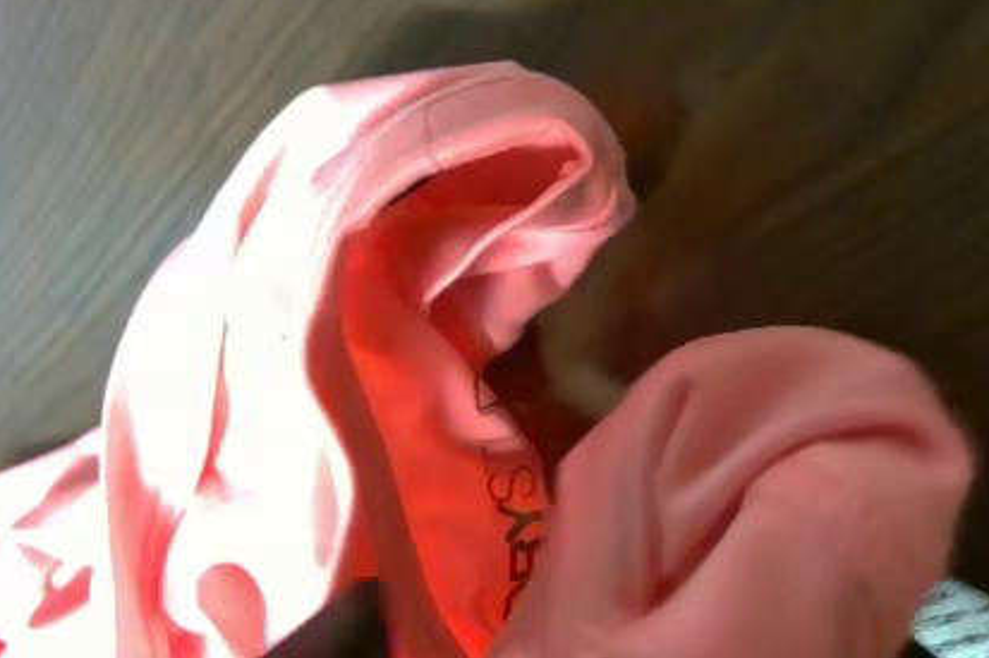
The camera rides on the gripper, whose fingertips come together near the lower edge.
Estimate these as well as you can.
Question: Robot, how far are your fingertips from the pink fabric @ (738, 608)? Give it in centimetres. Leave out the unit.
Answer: 2.6

